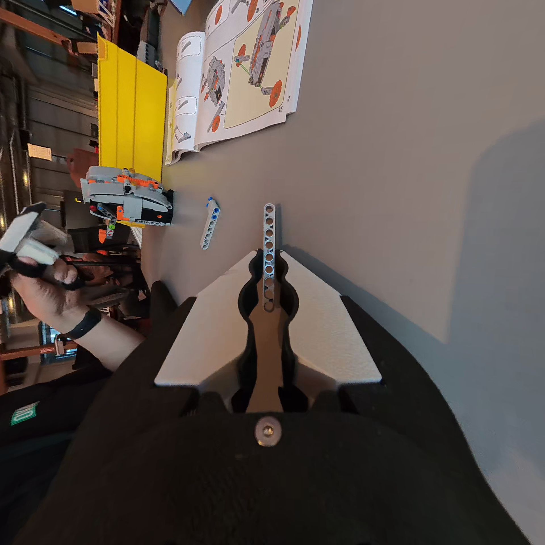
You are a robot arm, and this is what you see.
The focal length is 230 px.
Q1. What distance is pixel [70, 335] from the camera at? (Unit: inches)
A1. ~15.9 inches.

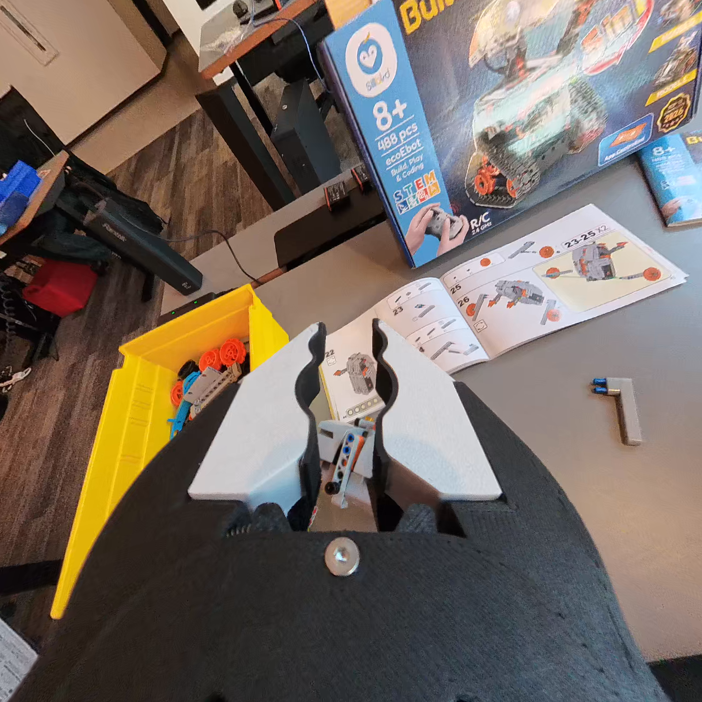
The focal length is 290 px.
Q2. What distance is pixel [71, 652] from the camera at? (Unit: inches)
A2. ~1.7 inches.

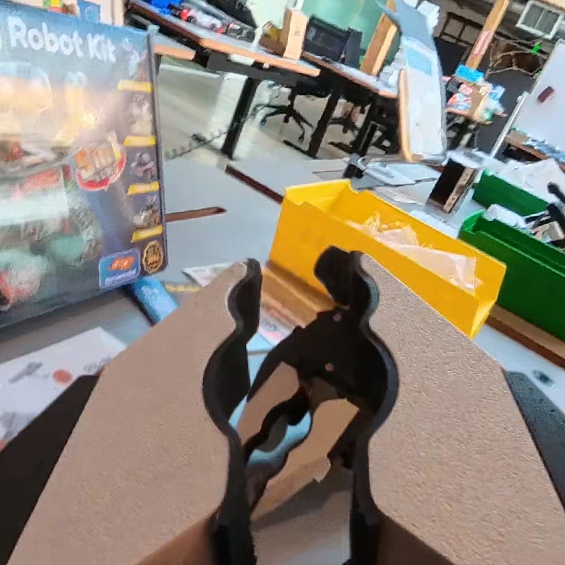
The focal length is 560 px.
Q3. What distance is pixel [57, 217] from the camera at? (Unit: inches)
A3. ~17.8 inches.

